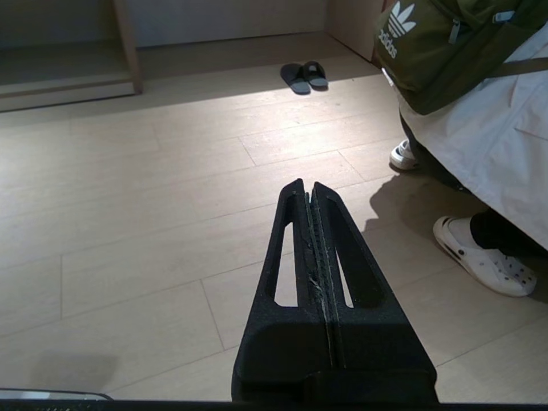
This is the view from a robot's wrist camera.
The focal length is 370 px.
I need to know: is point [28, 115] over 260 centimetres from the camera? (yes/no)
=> No
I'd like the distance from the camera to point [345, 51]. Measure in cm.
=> 207 centimetres
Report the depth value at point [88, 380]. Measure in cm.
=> 72 centimetres
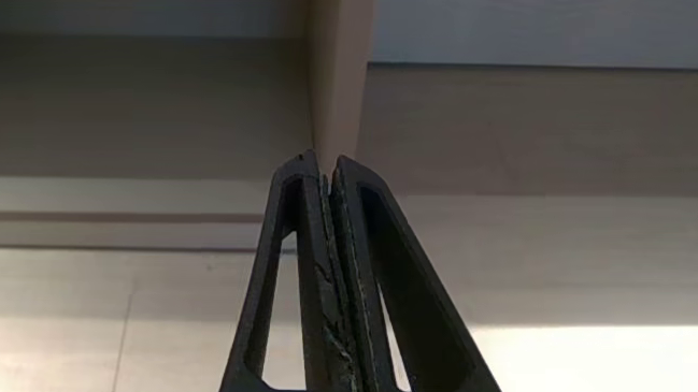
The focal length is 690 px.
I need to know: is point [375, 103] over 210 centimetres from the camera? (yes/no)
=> No
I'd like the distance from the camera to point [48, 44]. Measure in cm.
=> 123 centimetres
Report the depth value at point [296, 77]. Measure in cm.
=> 121 centimetres
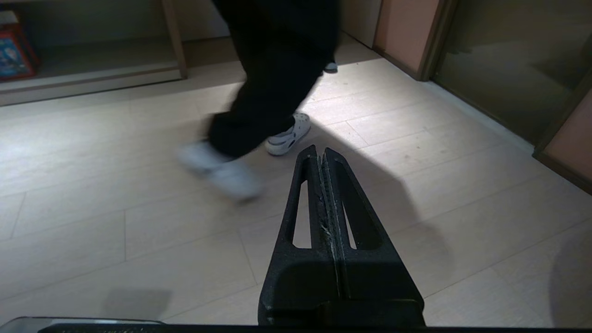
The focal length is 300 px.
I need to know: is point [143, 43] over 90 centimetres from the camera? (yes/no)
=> Yes
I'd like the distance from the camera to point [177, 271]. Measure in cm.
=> 80 centimetres
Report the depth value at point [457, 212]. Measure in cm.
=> 95 centimetres
